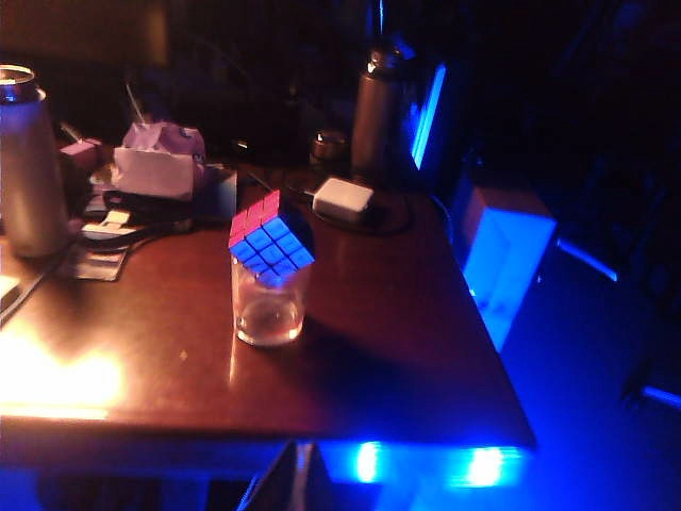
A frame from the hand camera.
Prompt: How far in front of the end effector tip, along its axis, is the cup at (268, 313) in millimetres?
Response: 323 mm

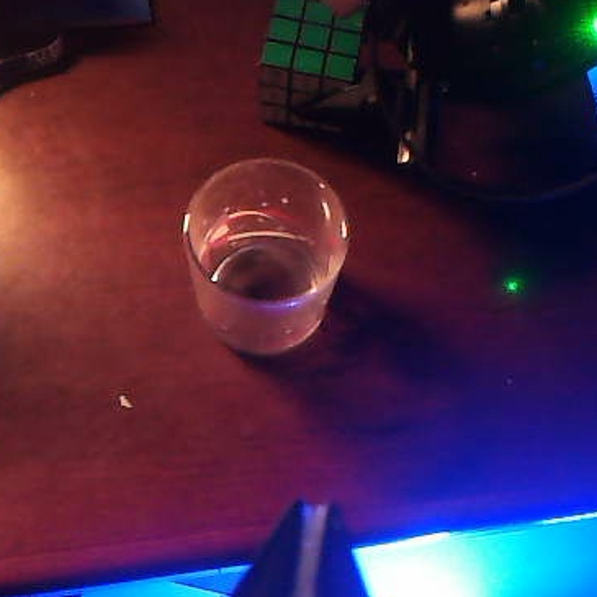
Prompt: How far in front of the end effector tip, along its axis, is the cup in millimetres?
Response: 308 mm

